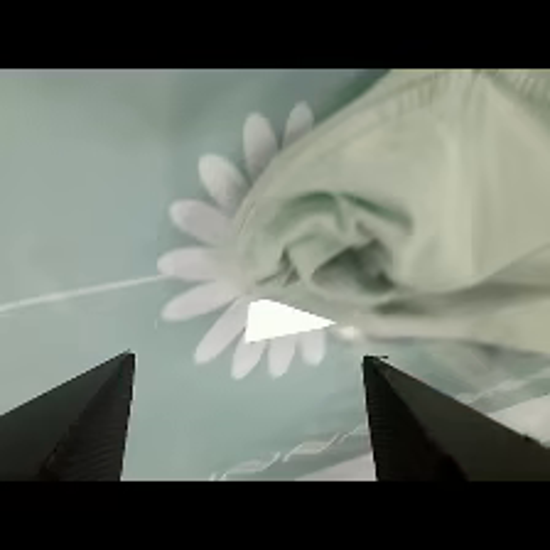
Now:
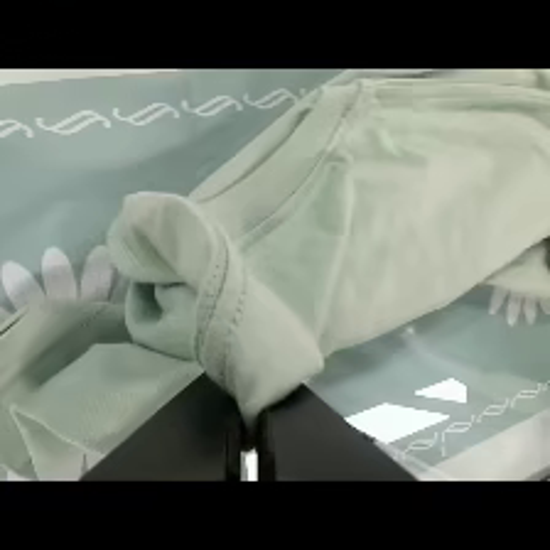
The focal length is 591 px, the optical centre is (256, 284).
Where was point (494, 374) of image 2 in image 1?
out of view
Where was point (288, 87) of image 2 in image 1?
out of view
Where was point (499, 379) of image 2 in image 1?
out of view
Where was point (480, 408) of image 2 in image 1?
out of view
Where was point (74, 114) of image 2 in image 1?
out of view
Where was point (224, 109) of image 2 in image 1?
out of view
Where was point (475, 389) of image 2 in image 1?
out of view
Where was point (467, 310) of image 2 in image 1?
out of view
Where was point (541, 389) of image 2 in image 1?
out of view
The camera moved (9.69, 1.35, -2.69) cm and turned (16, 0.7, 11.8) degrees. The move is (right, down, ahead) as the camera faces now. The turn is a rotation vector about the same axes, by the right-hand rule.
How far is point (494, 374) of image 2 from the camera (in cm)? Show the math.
In image 1: out of view, so can't triangulate
Depth by eye ≈ 41.1 cm
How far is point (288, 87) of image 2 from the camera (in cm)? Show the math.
In image 1: out of view, so can't triangulate
Depth by eye ≈ 31.7 cm
